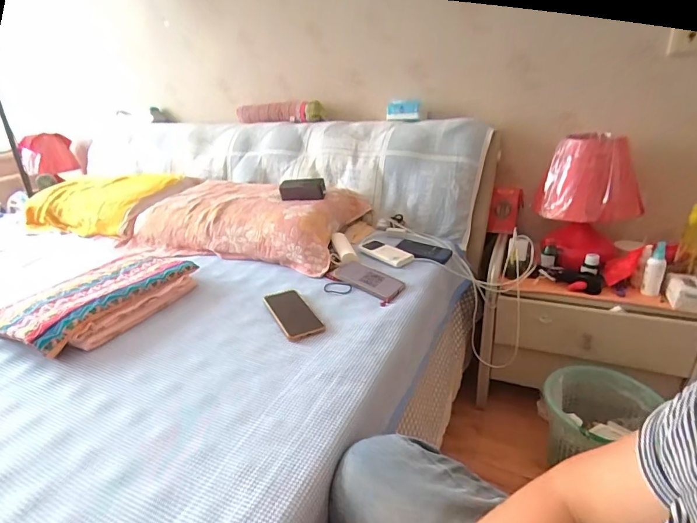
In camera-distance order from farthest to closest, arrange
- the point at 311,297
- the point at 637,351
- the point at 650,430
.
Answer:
the point at 637,351 → the point at 311,297 → the point at 650,430

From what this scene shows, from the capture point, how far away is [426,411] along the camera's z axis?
835 mm

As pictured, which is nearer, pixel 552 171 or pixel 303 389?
pixel 303 389

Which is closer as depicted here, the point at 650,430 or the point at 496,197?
the point at 650,430

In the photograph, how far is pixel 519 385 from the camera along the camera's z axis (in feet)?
3.90

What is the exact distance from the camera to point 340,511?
500 mm

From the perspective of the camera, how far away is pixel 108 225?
129.7 cm

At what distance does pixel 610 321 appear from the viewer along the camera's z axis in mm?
971

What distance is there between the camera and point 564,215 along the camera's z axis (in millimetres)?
1048

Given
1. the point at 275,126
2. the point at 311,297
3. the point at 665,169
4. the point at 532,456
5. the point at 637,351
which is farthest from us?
the point at 275,126

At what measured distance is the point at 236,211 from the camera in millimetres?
1138

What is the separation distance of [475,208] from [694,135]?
687 mm

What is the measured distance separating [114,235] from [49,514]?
3.260 ft

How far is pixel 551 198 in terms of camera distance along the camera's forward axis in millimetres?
1074

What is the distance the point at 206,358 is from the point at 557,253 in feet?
3.18

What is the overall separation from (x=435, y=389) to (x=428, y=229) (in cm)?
49.3

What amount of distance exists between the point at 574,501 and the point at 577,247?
96.7 cm

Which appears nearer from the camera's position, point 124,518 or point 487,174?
point 124,518

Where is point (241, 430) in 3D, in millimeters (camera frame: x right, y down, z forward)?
(-154, 242, 564)

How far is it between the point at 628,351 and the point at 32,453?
1.21 metres

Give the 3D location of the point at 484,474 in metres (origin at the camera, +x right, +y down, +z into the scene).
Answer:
(0.358, 0.558, 1.031)

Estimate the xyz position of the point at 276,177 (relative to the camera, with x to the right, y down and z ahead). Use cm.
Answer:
(-26.7, -30.9, 144.9)

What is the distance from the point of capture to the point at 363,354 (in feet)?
2.32
